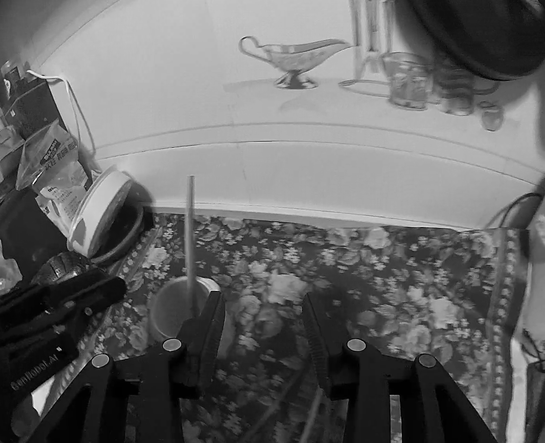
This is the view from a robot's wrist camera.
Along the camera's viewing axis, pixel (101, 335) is 12.5 inches out.
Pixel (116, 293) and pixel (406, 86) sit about 14.4 inches from each other.
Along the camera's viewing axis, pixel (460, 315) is 11.1 inches out.
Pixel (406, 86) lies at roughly 9.4 inches from the camera.
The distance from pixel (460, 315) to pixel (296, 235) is 12.7 inches.
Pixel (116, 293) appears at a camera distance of 5.3 inches.
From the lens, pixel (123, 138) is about 15.6 inches away.
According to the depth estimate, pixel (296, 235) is 17.1 inches from the camera.
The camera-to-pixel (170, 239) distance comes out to 18.5 inches.
